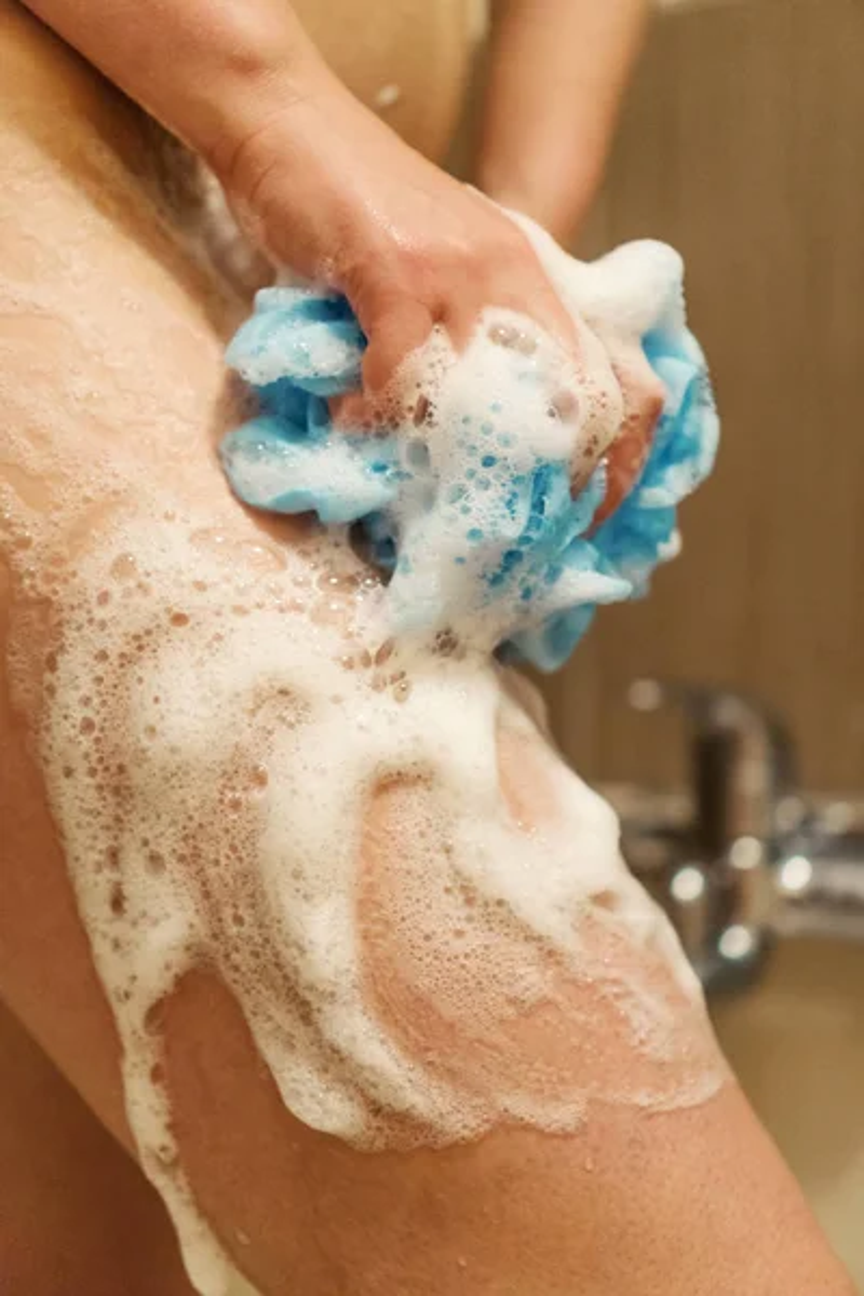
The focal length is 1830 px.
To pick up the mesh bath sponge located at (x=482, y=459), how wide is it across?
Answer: 125 mm
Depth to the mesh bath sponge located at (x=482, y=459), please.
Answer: 467 mm
